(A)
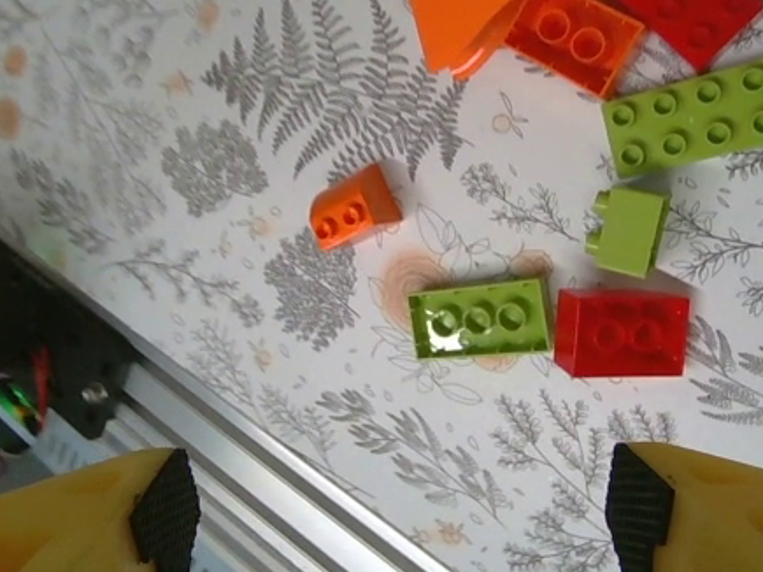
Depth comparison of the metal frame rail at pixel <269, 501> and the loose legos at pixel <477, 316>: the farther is the metal frame rail.
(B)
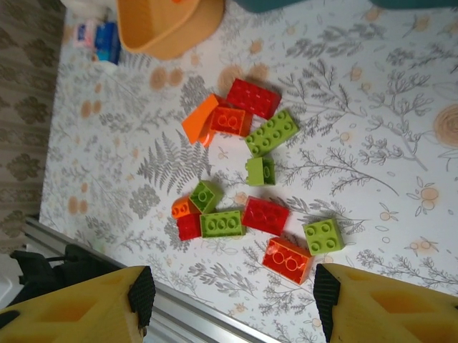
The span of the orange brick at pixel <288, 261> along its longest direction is 2 in.
